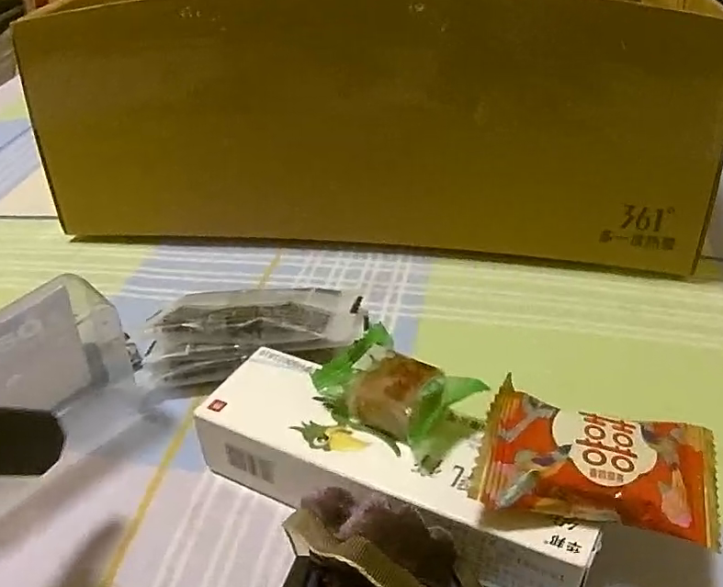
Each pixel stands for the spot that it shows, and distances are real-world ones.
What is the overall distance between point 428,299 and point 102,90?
0.610 feet

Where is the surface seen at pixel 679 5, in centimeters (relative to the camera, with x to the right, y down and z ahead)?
(16.7, -16.3, 32.2)

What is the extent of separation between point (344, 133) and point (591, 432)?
0.604 ft

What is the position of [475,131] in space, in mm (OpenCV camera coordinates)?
(48, -71, 291)

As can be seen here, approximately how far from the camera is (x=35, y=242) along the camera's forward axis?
1.215 feet

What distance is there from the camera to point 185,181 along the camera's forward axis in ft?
1.093

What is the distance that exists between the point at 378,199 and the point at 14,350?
179 millimetres

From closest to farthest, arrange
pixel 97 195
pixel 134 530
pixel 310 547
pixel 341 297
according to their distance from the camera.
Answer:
1. pixel 310 547
2. pixel 134 530
3. pixel 341 297
4. pixel 97 195

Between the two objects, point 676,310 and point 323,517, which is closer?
point 323,517

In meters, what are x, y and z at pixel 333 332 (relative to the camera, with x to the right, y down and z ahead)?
(-0.010, 0.014, 0.247)

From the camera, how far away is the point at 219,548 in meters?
0.196

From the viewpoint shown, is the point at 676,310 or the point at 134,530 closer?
the point at 134,530

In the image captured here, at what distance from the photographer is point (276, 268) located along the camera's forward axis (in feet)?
1.088

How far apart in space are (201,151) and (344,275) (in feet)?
0.300

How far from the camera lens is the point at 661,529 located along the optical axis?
6.07 inches

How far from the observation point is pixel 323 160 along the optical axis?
0.313 meters

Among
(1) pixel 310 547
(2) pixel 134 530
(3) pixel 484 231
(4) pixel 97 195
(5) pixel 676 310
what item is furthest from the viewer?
(4) pixel 97 195

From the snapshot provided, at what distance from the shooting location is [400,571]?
0.117 meters

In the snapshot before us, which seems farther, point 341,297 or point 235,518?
point 341,297

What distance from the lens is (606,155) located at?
11.21 inches

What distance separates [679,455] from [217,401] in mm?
140

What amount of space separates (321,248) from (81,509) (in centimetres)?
18.0

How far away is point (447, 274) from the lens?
1.053 feet
